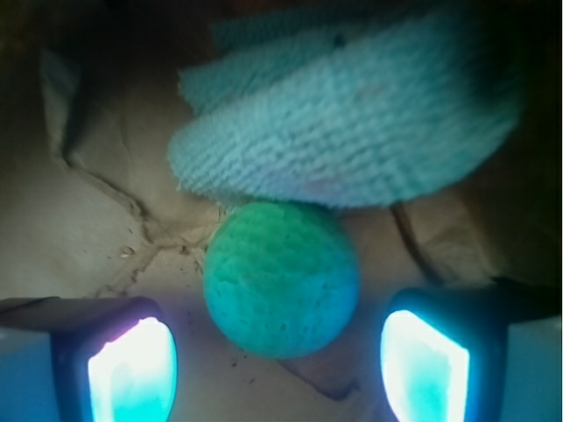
the cloth near (352, 132) range from camera (centimeters) ... 4.3
line length the cloth near (352, 132) to the spot at (100, 139) (centimeters) ... 7.9
the spot at (271, 221) z-depth (centimeters) ... 6.5
